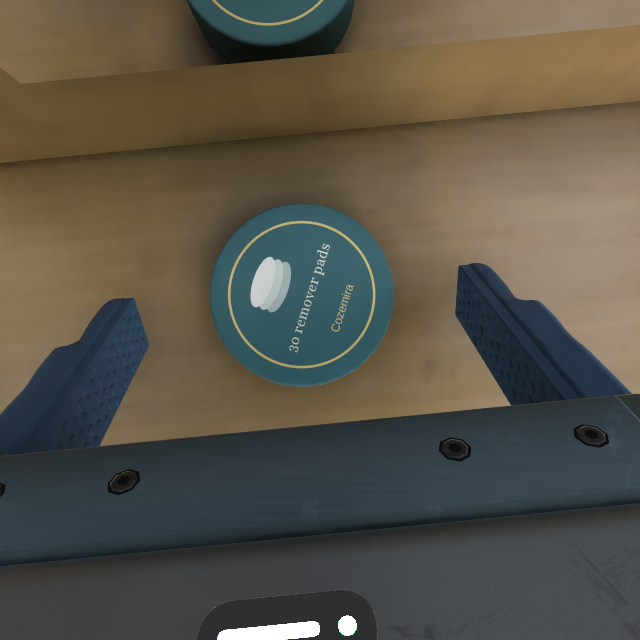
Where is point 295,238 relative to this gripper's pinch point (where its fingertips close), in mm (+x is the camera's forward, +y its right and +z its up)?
(1, -1, 24)

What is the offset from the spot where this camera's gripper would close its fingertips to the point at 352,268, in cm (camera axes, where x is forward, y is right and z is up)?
(0.1, 1.9, 1.3)

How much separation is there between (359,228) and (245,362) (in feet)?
0.206

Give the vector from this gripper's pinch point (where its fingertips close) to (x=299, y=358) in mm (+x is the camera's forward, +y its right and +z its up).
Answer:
(2, 0, -19)

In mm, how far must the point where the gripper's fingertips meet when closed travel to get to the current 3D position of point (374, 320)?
27

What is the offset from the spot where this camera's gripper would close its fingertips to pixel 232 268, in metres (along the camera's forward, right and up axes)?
(0.001, -0.024, 0.013)

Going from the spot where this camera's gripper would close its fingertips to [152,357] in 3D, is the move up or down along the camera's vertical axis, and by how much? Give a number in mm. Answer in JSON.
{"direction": "down", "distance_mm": 20}

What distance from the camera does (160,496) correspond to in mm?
67

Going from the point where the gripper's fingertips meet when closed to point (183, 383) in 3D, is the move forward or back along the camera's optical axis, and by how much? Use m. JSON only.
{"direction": "forward", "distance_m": 0.027}

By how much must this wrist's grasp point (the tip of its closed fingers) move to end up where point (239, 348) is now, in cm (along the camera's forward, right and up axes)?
(0.1, -2.1, -1.5)

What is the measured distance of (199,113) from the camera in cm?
15.9

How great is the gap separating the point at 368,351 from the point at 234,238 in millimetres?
62

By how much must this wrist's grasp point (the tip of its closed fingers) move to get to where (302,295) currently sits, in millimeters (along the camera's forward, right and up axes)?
(1, 1, 4)

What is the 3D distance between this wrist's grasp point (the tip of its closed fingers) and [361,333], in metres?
0.024

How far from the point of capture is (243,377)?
0.625ft

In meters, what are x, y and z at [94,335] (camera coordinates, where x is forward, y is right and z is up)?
(0.137, -0.067, -0.005)

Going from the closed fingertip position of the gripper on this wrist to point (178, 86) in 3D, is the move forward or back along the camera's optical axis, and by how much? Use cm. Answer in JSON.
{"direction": "back", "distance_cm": 2.4}

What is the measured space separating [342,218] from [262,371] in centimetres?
6.1

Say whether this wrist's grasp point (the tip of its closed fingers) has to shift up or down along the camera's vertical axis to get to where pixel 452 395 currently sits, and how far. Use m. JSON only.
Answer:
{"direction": "down", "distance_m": 0.036}

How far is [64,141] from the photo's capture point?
0.559ft
